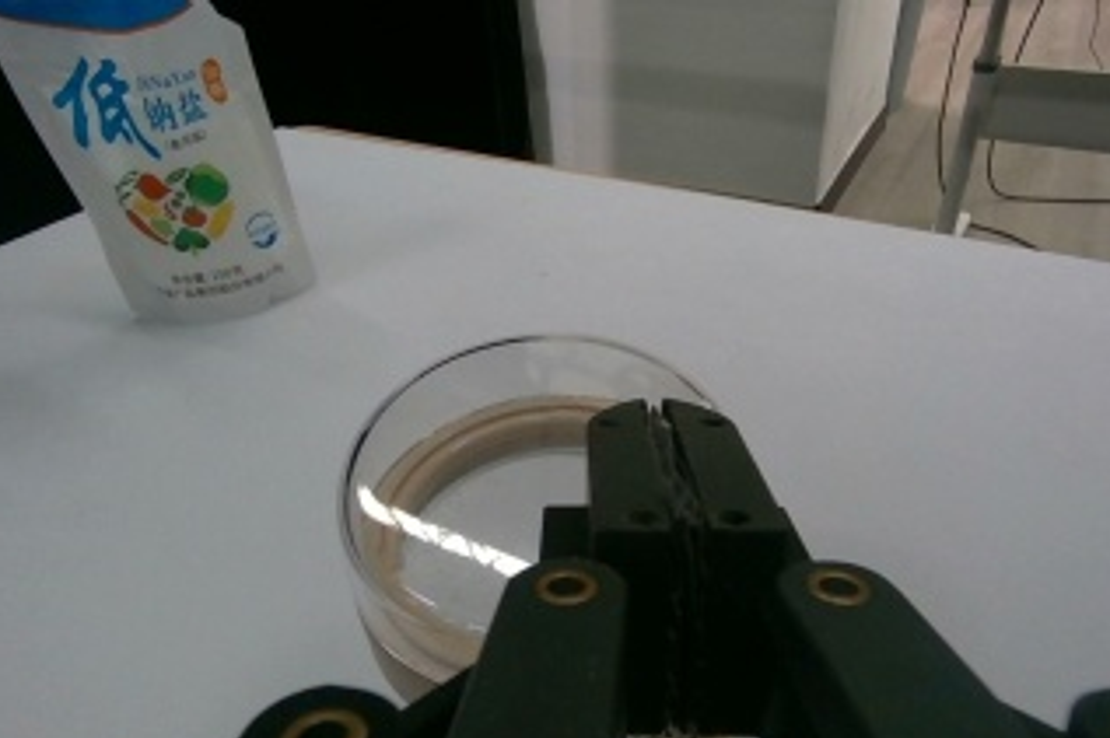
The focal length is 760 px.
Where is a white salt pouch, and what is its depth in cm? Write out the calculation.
Position in the image: (148, 148)
Opposite edges: (70, 183), (258, 82)
Apparent size = sqrt((258 - 70)^2 + (183 - 82)^2) = 213 px
True size: about 10.1 cm
Distance = focal length * true size / apparent size = 760 * 10.1 / 213 = 36.0 cm
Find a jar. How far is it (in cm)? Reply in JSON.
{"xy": [505, 477], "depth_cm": 16.6}
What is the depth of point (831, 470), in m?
0.29
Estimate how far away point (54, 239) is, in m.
0.49
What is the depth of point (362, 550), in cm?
13.3
